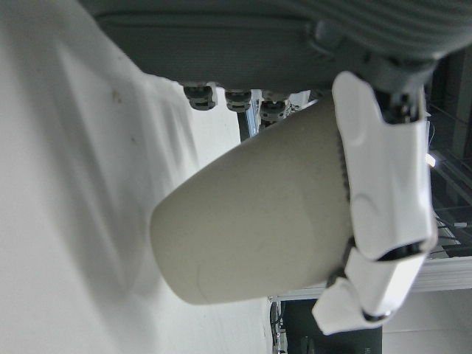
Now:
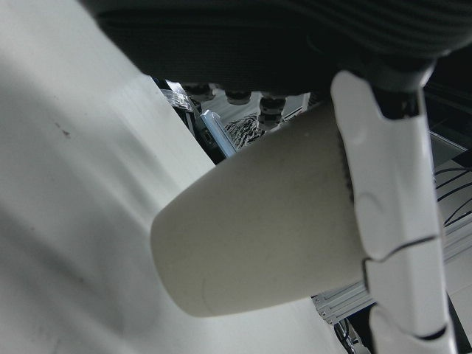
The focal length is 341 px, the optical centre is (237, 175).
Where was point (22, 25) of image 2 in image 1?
out of view
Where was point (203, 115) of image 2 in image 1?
hidden
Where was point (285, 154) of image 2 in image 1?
moved
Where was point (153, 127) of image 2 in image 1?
hidden
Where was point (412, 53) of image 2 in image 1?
on the gripper
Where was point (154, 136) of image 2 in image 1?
hidden
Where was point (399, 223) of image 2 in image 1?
moved
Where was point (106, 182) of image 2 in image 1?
hidden
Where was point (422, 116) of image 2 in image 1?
on the gripper
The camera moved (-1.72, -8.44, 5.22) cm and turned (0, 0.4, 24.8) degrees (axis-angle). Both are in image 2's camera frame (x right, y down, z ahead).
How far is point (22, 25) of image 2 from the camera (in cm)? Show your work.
Match in image 1: out of view, so can't triangulate
Depth ≈ 21.3 cm
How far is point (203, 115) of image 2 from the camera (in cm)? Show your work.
Match in image 1: hidden, so can't triangulate
Depth ≈ 68.7 cm
